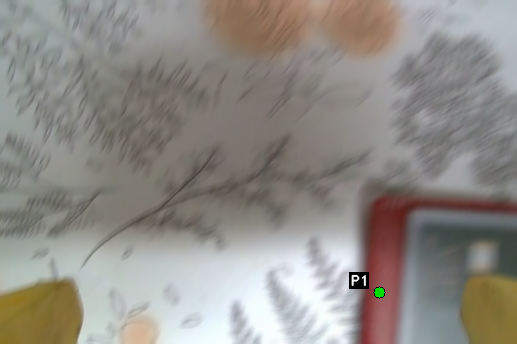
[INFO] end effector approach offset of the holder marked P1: 43 millimeters
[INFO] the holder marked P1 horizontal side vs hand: right
